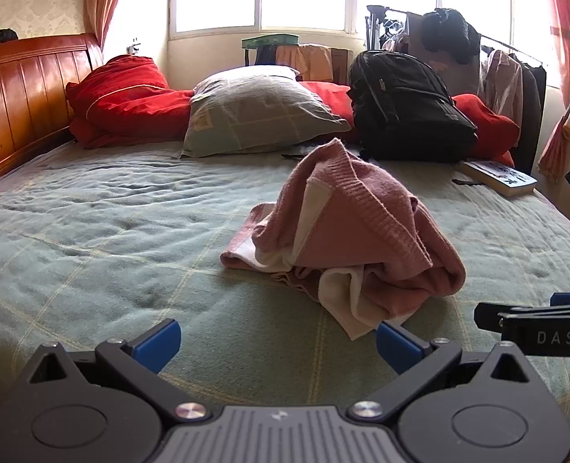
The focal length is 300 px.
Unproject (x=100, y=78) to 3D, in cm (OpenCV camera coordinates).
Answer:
(-72.3, -62.5, 91.9)

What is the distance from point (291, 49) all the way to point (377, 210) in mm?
1862

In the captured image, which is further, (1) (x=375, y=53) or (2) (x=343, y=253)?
(1) (x=375, y=53)

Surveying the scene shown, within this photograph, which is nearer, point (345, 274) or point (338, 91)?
point (345, 274)

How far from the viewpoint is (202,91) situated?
38.10 inches

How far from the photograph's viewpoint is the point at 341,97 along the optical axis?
1022mm

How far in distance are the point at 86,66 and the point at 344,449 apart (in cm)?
178.7

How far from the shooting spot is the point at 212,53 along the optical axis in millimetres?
2261

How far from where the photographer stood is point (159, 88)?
109.8cm

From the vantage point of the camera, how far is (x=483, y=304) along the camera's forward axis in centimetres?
16.8

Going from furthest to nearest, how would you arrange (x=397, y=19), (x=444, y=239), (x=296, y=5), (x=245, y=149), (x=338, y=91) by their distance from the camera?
(x=296, y=5) > (x=397, y=19) > (x=338, y=91) > (x=245, y=149) > (x=444, y=239)

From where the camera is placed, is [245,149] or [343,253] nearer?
[343,253]

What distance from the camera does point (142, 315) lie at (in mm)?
280

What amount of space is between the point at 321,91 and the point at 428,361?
3.768 ft

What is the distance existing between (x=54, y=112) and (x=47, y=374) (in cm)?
144.3

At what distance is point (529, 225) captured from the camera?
50.7cm

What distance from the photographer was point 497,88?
152.6cm

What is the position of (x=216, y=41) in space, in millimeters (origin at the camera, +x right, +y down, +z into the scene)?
(-587, -1675, 2208)

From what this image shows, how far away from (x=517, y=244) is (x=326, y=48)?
1.767 m

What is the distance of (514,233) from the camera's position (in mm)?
462

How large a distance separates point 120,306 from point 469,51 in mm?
2181

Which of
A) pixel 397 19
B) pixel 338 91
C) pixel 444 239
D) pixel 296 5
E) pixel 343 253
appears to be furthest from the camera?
pixel 296 5

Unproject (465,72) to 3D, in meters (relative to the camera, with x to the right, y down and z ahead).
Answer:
(1.226, -1.107, 1.568)
